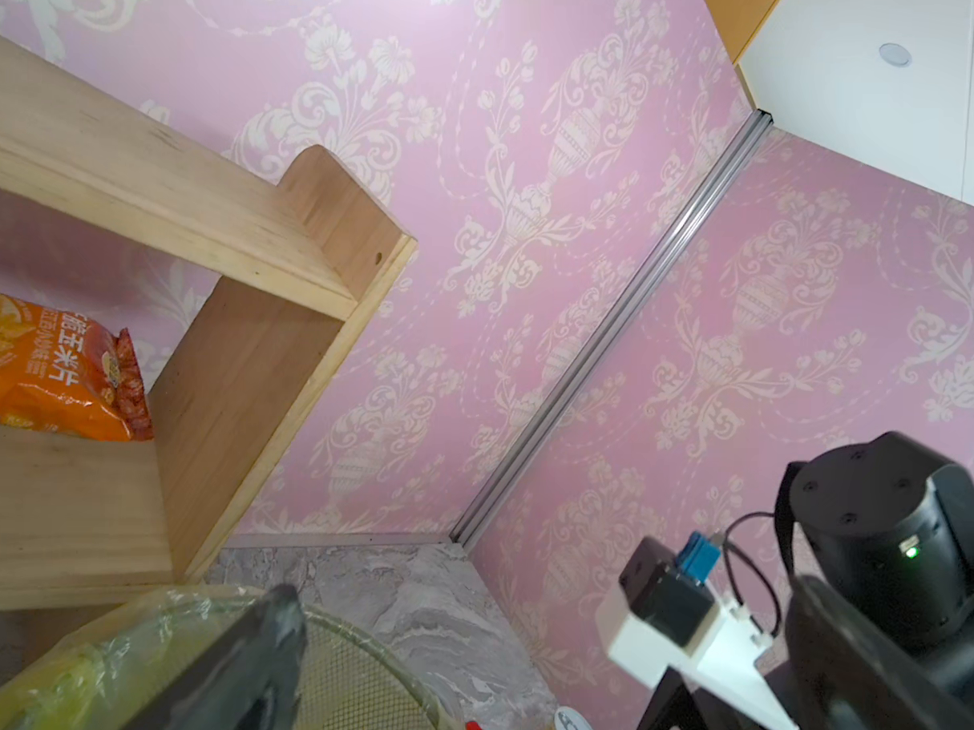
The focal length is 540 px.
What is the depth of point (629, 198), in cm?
90.4
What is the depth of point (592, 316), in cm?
100.4
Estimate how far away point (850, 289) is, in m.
0.839
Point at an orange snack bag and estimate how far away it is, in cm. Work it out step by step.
Position in the image: (11, 361)
Edge pixels: (7, 425), (30, 302)
Apparent span = √((30 - 7)² + (425 - 302)²) = 125 px
True span ≈ 8.8 cm
Distance = focal length × true span / apparent span = 540 × 8.8 / 125 = 38.0 cm
